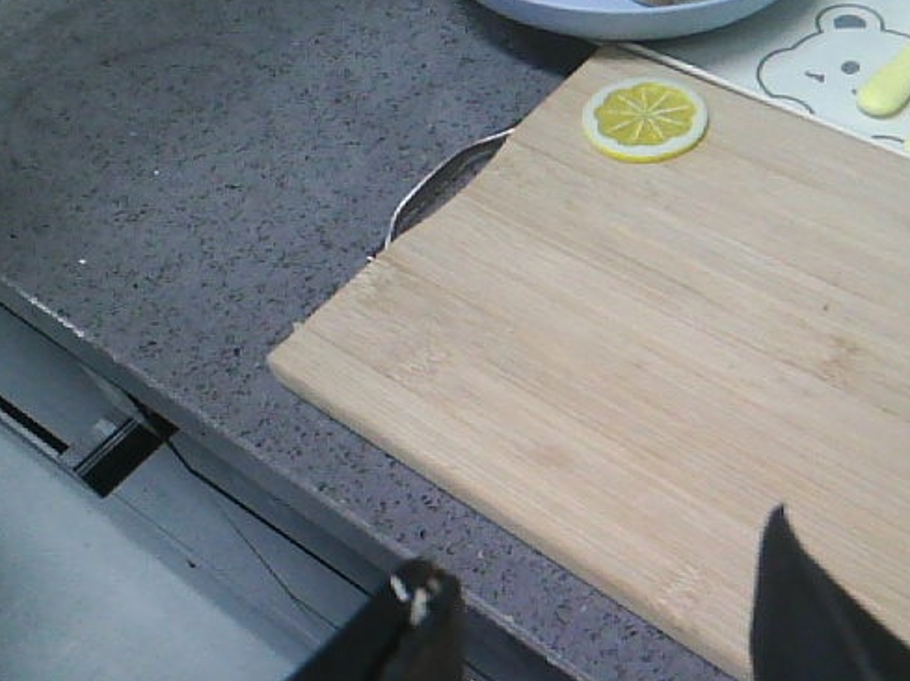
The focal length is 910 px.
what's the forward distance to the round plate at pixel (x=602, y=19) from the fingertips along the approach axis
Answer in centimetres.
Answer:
38.1 cm
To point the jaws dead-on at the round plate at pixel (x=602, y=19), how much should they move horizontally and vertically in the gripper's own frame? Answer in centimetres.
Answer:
0.4 cm right / 7.3 cm up
